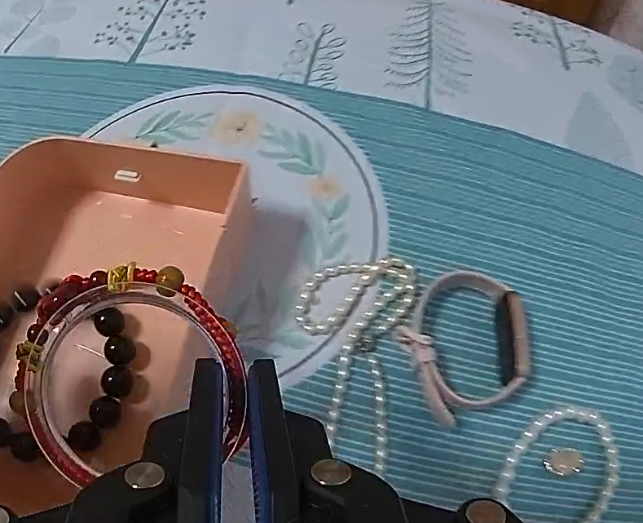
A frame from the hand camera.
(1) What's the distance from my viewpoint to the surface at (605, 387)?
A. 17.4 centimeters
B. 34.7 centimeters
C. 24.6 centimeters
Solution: C
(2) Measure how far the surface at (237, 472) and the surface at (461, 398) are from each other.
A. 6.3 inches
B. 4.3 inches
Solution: B
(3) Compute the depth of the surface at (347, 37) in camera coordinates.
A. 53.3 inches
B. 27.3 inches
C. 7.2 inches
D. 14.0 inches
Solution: D
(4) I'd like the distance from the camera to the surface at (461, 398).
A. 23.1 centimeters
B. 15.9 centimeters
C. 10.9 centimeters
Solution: A
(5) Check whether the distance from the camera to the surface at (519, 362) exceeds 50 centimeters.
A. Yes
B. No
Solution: B
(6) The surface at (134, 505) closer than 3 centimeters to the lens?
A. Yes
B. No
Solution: B
